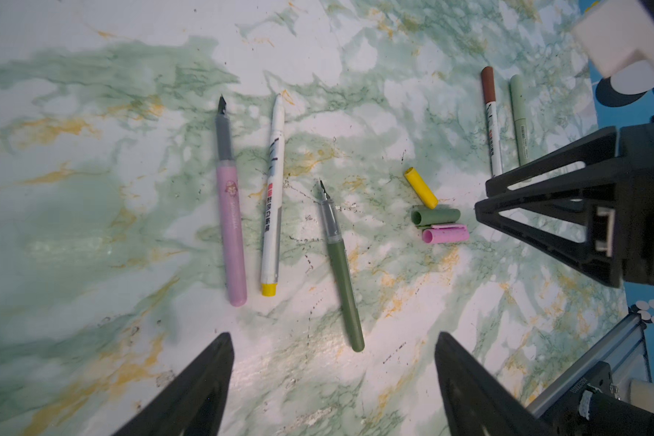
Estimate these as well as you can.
[request] Suppose the brown cap at pixel (488, 84) was accidentally set down in the pink pen at pixel (231, 228)'s spot. To return it, should it go left or right in this view?
[reply] right
[request] Turn the image a quarter turn counterclockwise. Which of the brown cap at pixel (488, 84) or the pink pen at pixel (231, 228) would then be further right?
[reply] the pink pen
[request] Which side should I shove the brown cap at pixel (488, 84) from, right or left, so it slides out of the frame across the more distant side edge?
[reply] right
[request] The arm nudges the pink pen at pixel (231, 228) directly toward the dark green pen at pixel (340, 266). In which image direction does the pink pen at pixel (231, 228) move, right or left?
[reply] right
